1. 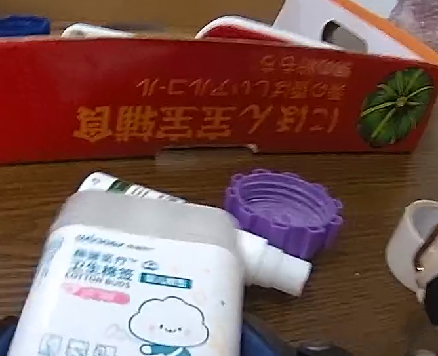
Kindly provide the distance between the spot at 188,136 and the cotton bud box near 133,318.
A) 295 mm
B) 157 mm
B
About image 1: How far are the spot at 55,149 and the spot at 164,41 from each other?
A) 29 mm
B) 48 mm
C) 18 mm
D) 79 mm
D
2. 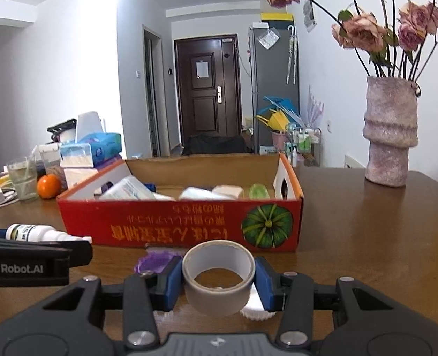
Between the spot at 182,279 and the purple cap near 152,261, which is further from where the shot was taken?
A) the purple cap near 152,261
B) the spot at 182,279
A
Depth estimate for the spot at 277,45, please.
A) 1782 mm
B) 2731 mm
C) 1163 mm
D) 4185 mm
B
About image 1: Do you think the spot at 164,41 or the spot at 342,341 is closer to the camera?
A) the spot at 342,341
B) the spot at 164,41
A
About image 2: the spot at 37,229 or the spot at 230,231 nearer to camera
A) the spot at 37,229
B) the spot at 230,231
A
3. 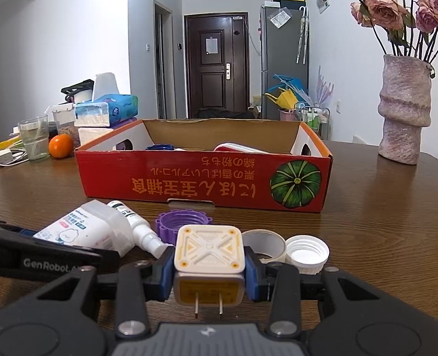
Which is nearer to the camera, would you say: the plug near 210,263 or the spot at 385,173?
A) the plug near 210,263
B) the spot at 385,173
A
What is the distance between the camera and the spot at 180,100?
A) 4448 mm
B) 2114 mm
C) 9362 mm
A
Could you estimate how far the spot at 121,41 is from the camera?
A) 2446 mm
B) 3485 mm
A
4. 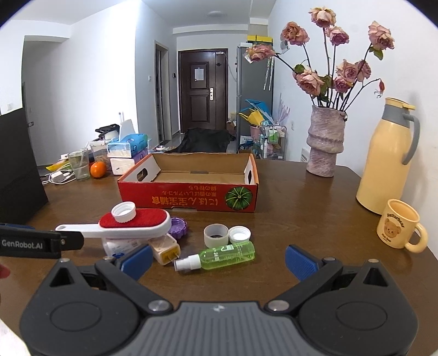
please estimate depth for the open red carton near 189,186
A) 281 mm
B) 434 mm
B
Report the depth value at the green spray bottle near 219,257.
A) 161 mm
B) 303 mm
B
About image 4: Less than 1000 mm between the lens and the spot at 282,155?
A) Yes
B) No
B
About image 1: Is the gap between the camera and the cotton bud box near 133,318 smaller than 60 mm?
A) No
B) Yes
A
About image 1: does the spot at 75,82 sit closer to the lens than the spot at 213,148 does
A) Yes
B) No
A
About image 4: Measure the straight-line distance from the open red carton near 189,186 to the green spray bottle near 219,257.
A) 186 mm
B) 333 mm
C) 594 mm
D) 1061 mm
A
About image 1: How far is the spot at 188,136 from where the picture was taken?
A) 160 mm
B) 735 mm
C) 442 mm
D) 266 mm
D
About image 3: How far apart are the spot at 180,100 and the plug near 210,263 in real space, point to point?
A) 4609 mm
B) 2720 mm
A
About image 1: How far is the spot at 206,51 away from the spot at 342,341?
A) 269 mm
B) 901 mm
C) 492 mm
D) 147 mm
D
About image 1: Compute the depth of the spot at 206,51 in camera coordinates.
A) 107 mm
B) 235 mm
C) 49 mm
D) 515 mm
B
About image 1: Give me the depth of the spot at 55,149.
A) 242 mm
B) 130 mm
A
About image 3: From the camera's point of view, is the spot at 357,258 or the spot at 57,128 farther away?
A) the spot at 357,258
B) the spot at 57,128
B
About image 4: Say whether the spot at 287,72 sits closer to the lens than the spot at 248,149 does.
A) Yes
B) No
A
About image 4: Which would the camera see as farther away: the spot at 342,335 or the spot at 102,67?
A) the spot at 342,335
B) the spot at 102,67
B
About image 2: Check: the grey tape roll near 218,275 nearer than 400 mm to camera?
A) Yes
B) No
A
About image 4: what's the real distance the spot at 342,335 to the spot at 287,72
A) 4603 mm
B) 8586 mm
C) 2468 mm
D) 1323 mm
C
